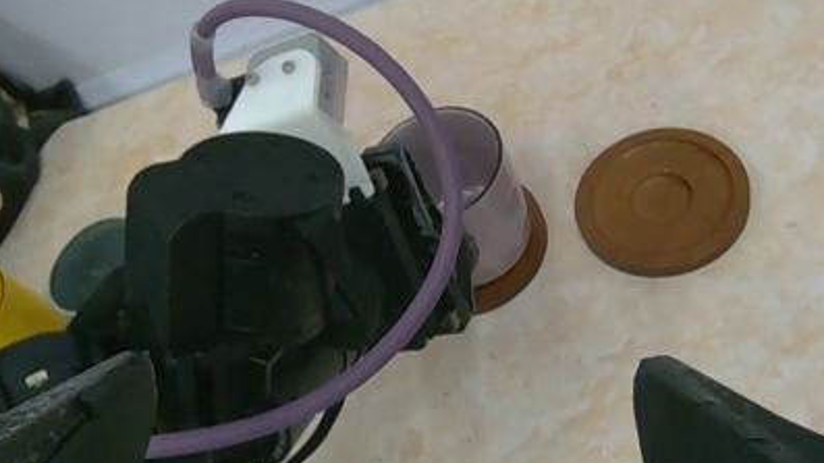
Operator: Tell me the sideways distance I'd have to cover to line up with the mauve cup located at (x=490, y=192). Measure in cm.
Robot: Taken left-right from the claw, the mauve cup located at (x=490, y=192) is located 4.8 cm right.
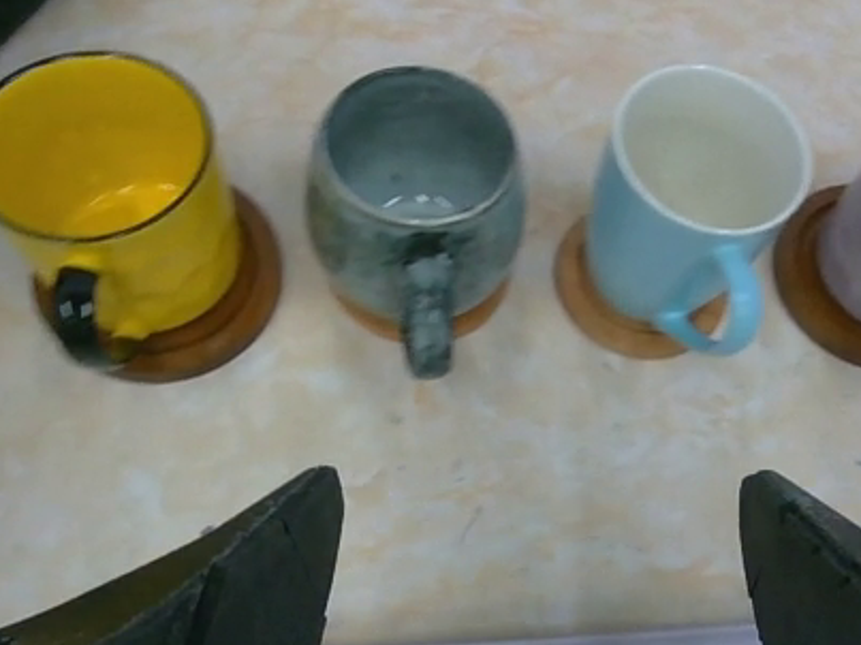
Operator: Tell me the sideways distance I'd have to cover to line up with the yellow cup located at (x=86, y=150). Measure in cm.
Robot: Taken left-right from the claw, the yellow cup located at (x=86, y=150) is located 19.0 cm left.
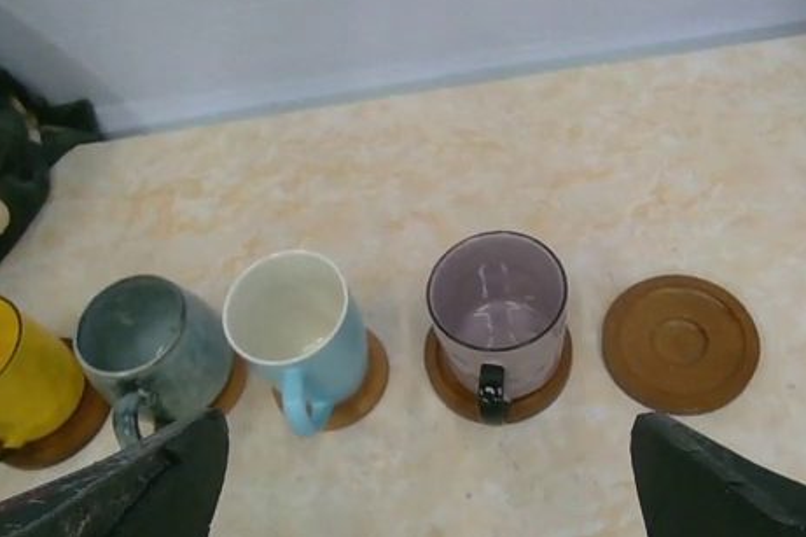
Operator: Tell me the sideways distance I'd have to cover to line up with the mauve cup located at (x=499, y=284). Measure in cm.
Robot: Taken left-right from the claw, the mauve cup located at (x=499, y=284) is located 4.3 cm right.
